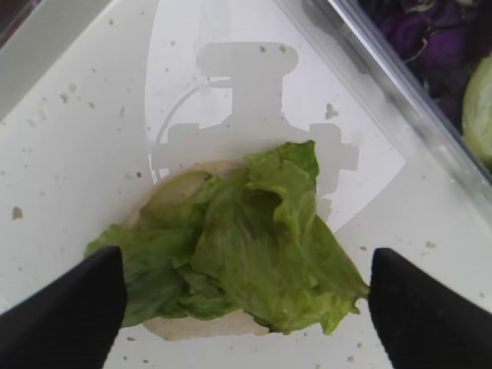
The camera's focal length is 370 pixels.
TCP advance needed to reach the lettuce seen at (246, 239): 0.02 metres
